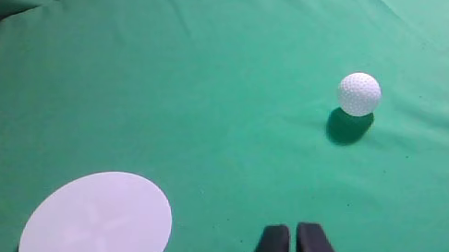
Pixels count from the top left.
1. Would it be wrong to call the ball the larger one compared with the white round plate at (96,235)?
yes
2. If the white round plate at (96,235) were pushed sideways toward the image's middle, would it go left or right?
right
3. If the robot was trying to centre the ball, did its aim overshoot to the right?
no
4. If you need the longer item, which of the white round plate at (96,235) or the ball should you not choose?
the ball
